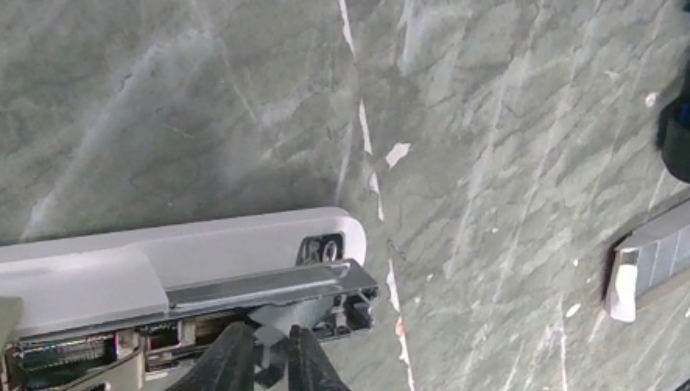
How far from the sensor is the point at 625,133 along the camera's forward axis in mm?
255

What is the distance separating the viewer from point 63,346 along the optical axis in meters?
0.14

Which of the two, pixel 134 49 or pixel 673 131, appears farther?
pixel 673 131

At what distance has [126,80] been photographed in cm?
14.6

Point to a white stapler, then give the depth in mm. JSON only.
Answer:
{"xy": [154, 254], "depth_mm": 157}

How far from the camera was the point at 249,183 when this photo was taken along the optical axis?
17.5 cm

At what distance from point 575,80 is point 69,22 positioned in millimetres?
159

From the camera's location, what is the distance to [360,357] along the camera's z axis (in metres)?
0.23

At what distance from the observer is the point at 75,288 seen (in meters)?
0.14

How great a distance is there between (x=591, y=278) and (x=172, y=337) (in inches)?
7.95

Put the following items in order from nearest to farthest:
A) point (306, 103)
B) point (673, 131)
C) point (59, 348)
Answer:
point (59, 348) → point (306, 103) → point (673, 131)

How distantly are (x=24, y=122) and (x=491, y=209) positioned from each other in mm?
152

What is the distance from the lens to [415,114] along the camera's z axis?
196 mm

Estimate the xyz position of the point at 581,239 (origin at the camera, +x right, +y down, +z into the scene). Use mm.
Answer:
(94, 18, 273)

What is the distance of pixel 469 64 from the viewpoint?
7.81 inches

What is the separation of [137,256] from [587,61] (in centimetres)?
15.6

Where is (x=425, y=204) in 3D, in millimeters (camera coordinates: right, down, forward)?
(25, 3, 215)
